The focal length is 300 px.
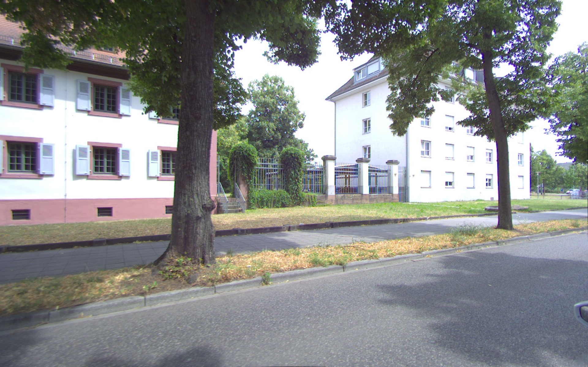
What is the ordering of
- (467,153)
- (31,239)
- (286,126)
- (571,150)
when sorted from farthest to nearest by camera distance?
(286,126), (467,153), (571,150), (31,239)

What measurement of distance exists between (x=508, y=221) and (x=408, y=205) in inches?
313

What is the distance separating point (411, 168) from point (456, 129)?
808 centimetres

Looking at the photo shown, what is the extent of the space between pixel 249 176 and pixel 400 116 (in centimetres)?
1003

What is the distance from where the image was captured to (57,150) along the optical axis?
45.6 ft

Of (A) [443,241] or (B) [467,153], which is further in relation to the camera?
(B) [467,153]

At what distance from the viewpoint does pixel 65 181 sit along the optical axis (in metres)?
14.1

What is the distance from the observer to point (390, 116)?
1216 centimetres

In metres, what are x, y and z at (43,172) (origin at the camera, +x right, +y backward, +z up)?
(-11.42, -13.65, 0.57)

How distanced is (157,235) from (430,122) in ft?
89.5

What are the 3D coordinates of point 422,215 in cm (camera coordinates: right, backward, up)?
(568, -1362, -130)

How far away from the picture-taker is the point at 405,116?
12.1 m

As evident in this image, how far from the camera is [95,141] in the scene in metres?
14.7

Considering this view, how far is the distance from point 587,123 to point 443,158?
14629mm

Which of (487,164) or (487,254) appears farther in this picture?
(487,164)

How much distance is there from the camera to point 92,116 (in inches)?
576

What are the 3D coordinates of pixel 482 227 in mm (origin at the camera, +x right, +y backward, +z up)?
(6204, -10041, -1341)

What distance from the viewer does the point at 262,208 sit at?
17.3 metres

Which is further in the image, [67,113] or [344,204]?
[344,204]

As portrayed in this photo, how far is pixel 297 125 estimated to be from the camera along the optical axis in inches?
1650

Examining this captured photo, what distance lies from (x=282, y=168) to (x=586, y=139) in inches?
652

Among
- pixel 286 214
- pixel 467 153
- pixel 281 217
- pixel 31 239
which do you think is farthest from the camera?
pixel 467 153

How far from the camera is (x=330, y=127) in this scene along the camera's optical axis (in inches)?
1406
